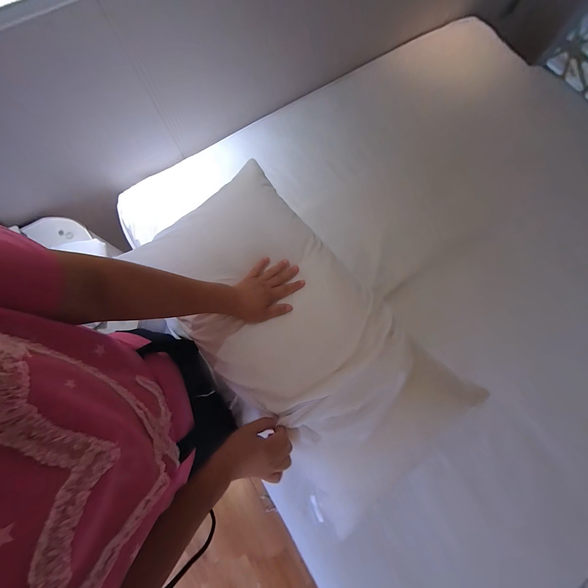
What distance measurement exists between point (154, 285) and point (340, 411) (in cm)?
36.4

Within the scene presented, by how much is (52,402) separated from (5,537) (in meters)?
0.078

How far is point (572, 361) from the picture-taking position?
76.7 cm

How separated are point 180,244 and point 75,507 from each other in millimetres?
498

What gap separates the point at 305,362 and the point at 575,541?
0.799 m

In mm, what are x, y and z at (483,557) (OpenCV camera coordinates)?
(487, 679, 648)

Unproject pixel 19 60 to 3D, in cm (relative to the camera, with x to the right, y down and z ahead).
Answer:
(-58.0, -49.4, 53.0)

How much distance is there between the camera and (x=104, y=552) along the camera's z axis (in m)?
0.218

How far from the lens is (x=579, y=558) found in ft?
1.917

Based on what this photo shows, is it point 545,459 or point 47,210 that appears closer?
point 545,459

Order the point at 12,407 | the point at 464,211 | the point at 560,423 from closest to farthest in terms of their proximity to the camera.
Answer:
1. the point at 12,407
2. the point at 560,423
3. the point at 464,211

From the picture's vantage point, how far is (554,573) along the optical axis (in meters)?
0.585

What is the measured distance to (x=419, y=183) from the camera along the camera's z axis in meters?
1.043

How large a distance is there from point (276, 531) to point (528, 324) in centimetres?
129.2

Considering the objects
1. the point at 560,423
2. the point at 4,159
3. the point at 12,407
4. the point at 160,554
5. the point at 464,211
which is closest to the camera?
the point at 12,407

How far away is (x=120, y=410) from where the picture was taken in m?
0.266

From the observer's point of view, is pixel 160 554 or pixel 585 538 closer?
pixel 160 554

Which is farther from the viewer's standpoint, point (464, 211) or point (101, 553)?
point (464, 211)

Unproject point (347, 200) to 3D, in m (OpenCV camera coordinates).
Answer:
(0.211, -0.370, 0.997)

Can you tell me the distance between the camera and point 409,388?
0.501 meters

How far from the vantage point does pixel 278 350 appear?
0.503 metres

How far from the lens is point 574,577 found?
576 millimetres

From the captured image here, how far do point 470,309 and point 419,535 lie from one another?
29.68 inches
